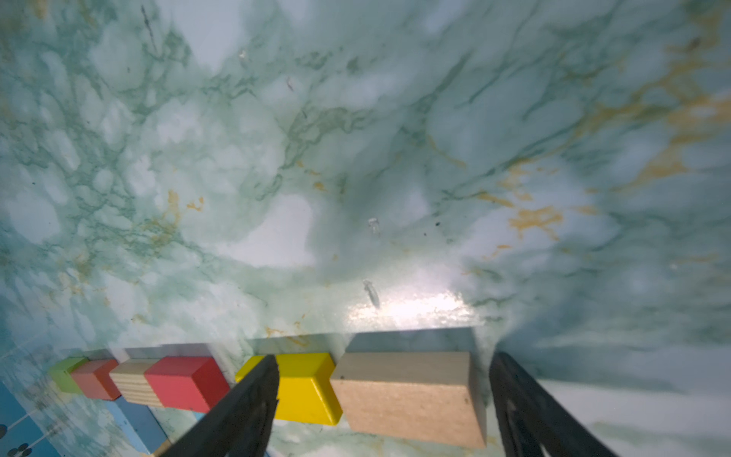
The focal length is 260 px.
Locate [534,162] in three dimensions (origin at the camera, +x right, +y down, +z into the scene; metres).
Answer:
(0.044, -0.016, 0.072)

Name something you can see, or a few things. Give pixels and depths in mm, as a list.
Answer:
- plain flat rectangular wooden block (407, 395): 96 mm
- yellow rectangular block (304, 391): 117 mm

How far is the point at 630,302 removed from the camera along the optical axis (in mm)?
75

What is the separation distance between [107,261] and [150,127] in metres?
0.115

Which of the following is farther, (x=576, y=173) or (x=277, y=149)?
(x=277, y=149)

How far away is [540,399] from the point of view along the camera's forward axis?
2.83 inches

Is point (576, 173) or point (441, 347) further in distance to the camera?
point (441, 347)

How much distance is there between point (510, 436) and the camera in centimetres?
8.2

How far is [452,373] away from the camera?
0.093 metres

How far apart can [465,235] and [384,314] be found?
4.6 cm

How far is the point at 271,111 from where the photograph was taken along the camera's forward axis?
9.4 centimetres

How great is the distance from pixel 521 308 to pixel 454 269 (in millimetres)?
25

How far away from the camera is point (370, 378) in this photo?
102mm

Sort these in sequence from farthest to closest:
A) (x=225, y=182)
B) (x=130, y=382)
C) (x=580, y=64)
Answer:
(x=130, y=382), (x=225, y=182), (x=580, y=64)

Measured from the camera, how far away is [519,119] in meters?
0.070

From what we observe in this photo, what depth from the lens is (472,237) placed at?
0.085 metres

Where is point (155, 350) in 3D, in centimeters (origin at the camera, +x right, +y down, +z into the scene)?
(-16.8, 8.8, 19.1)

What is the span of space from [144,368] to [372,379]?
0.194 m
